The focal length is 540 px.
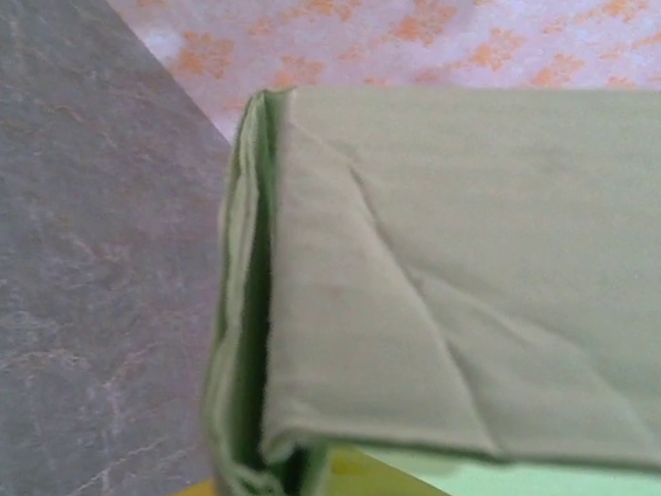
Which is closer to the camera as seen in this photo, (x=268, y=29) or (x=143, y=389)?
(x=143, y=389)

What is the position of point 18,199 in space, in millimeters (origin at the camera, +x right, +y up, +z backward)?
(-149, 23, -246)

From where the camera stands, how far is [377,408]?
0.115 feet

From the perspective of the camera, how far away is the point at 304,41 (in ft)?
1.598

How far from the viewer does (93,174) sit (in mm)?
314

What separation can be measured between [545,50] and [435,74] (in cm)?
11.1

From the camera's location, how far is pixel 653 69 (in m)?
0.634

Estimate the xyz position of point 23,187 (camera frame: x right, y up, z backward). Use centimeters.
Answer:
(-15.0, 3.0, -25.1)

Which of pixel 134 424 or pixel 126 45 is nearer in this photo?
pixel 134 424

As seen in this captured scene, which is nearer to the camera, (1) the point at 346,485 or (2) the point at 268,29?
(1) the point at 346,485

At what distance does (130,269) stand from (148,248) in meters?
0.031

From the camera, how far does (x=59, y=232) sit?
26.7 cm

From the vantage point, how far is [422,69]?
55.4 cm

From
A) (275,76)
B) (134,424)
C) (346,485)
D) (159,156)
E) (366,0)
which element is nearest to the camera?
(346,485)

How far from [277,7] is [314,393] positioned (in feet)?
1.523

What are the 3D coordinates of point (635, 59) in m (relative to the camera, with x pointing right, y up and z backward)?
(0.324, 0.200, -0.613)

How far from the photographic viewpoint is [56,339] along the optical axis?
0.241 m

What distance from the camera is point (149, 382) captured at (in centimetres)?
30.3

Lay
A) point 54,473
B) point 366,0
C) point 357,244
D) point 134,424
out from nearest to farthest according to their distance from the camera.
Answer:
point 357,244 < point 54,473 < point 134,424 < point 366,0

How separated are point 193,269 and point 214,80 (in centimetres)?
19.8

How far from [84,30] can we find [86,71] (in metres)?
0.035

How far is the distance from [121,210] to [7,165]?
3.53 inches

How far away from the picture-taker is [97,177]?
1.039ft
